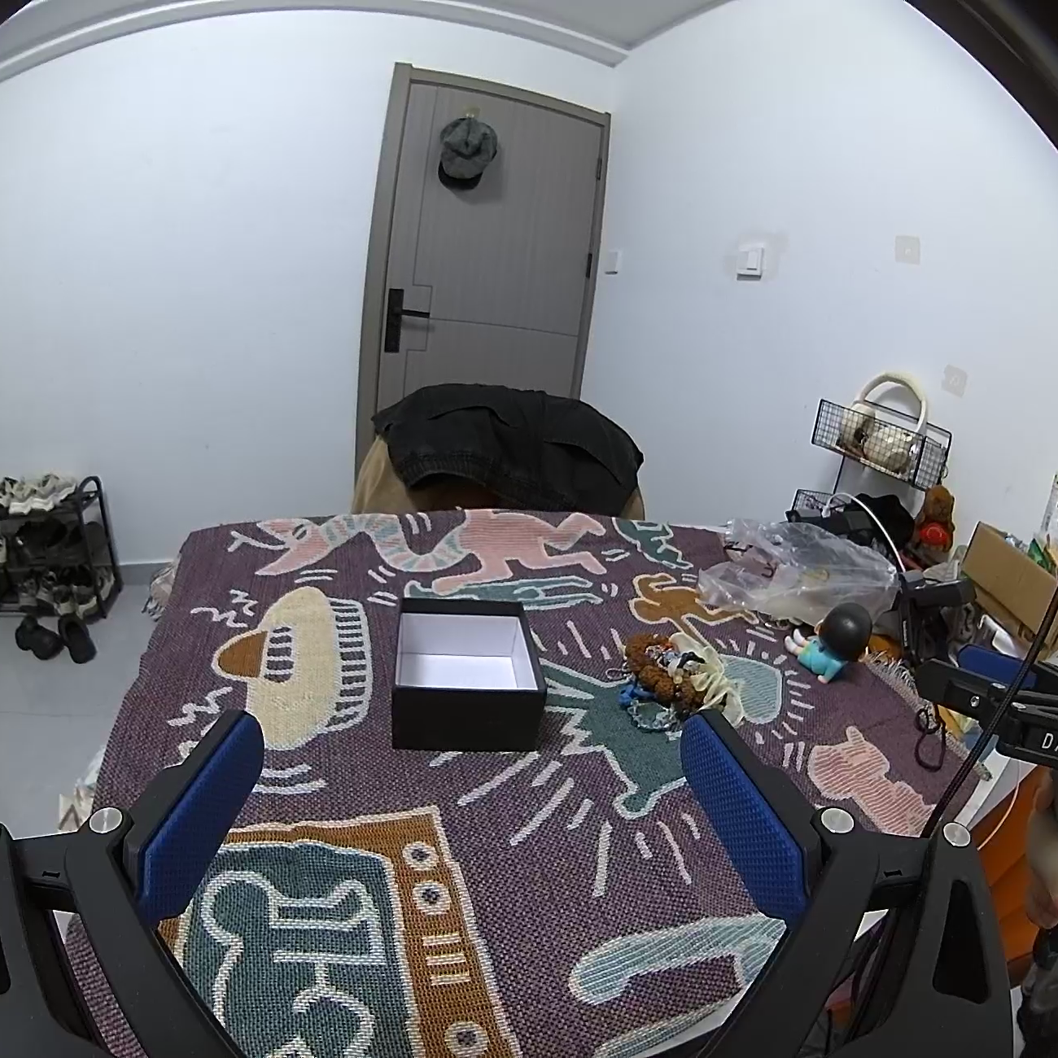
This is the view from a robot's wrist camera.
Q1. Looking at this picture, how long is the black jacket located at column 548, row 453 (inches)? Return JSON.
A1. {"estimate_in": 19.1}

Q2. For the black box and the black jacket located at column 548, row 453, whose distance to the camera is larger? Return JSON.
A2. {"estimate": "black jacket"}

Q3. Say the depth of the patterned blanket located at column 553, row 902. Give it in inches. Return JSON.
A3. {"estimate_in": 9.3}

